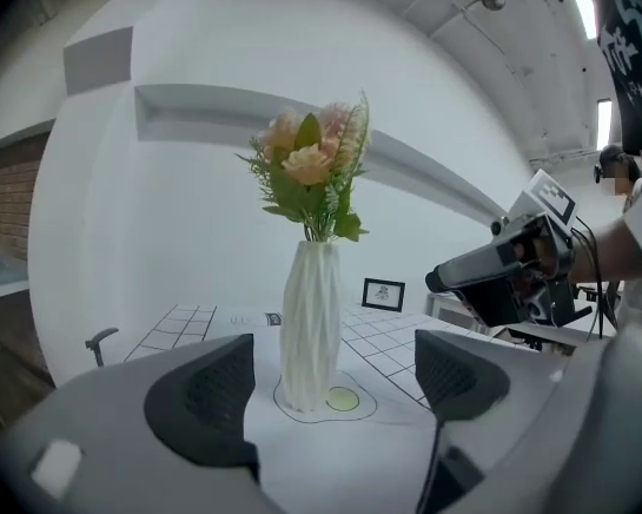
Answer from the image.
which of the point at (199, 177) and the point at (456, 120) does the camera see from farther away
the point at (456, 120)

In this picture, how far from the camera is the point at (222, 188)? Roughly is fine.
approx. 60cm

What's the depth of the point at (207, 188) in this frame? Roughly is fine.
approx. 59cm

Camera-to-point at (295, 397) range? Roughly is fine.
approx. 19cm

